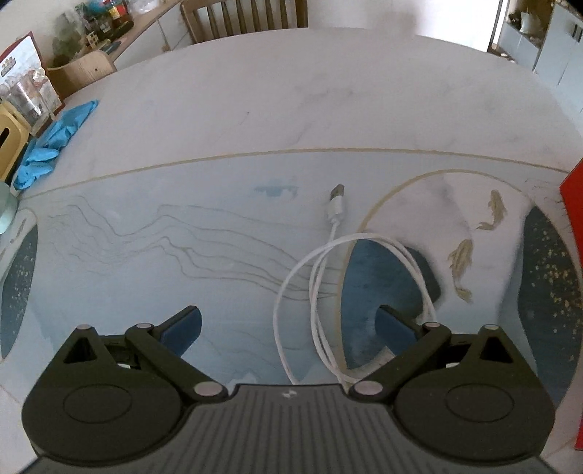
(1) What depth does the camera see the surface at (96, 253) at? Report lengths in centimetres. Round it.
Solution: ~21 centimetres
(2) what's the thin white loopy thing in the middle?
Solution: A cable with a metal-tipped plug
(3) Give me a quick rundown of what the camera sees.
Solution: A white cable lies loosely coiled on a light table or cloth-like surface with large printed shapes, just past two black gripper fingers. A crumpled blue item sits near the far left edge, and something red shows at the right edge. Wooden chair parts and some background clutter are visible along the top.
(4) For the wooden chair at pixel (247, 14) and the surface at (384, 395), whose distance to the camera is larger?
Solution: the wooden chair at pixel (247, 14)
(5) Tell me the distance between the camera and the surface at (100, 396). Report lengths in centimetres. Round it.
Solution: ~5 centimetres
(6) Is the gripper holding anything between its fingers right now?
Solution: No, nothing is gripped between the fingers.
